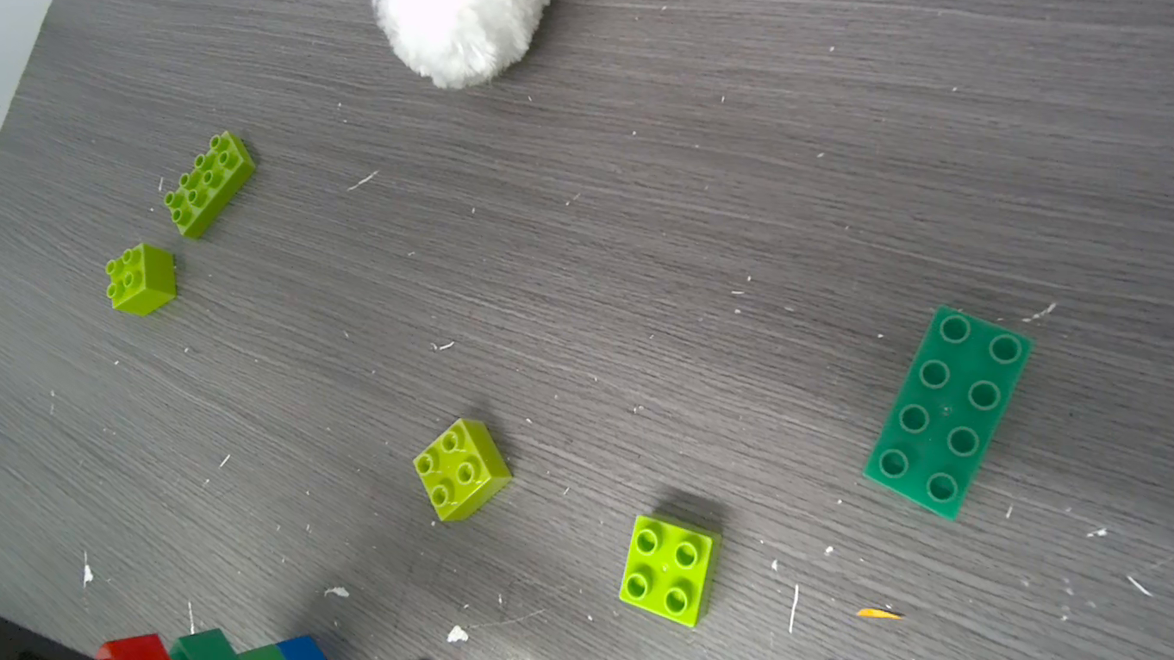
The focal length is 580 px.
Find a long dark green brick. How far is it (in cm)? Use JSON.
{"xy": [949, 413], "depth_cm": 20.0}
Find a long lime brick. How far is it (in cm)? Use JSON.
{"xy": [209, 184], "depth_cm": 38.5}
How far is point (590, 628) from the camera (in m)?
0.25
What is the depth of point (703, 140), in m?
0.28
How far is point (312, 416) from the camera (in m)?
0.33
